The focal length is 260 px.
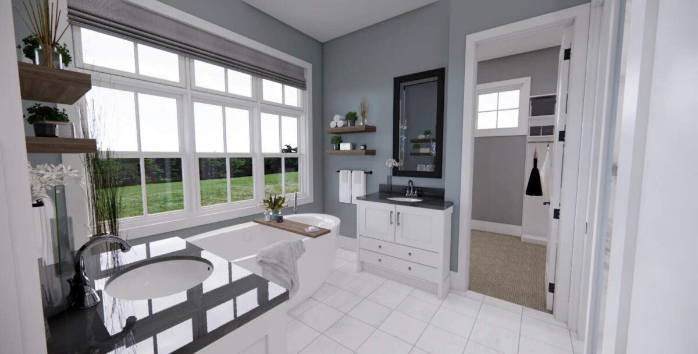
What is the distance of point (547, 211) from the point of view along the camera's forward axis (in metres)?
3.96

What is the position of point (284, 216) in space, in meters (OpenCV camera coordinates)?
(-0.77, 0.48, 3.09)

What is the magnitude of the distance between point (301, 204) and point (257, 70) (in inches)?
74.3

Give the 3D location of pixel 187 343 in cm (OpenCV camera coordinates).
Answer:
(-45, 47, 73)

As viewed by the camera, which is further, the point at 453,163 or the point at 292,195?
the point at 292,195

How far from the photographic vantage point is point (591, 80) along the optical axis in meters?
1.89

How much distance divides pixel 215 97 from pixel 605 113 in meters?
3.14

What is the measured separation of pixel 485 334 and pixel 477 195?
2.98 metres

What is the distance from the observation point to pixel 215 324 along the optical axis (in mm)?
799

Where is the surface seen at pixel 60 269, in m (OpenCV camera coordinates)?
(-1.25, 0.40, 1.12)

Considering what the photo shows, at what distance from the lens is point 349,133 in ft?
12.4

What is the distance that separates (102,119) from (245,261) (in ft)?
5.37

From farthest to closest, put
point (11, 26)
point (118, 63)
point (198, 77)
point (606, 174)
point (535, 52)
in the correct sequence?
point (535, 52) → point (198, 77) → point (118, 63) → point (606, 174) → point (11, 26)

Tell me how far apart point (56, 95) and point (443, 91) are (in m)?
3.02

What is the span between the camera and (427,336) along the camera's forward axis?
2049 millimetres

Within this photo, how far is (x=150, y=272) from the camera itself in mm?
1264

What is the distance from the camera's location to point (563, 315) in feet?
7.21

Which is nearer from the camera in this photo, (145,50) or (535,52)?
(145,50)

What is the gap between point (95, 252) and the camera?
6.13 ft

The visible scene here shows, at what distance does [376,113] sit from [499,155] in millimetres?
2402

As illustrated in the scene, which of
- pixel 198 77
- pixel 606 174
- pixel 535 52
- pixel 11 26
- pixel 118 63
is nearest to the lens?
pixel 11 26

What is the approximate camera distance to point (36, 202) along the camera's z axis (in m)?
1.08
